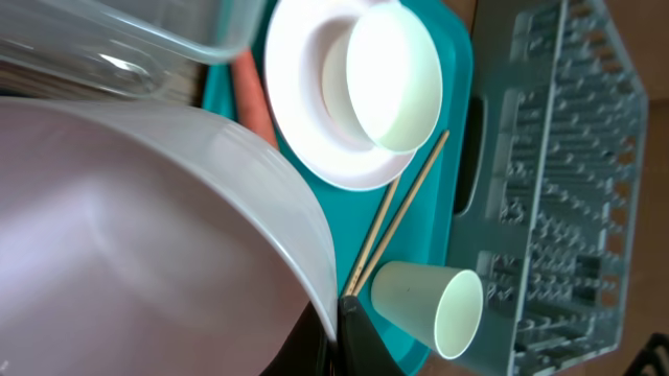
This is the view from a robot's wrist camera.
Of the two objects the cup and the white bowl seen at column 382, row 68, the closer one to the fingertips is the cup.
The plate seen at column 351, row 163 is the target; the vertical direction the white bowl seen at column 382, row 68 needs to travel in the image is down.
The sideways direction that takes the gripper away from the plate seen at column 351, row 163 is left.
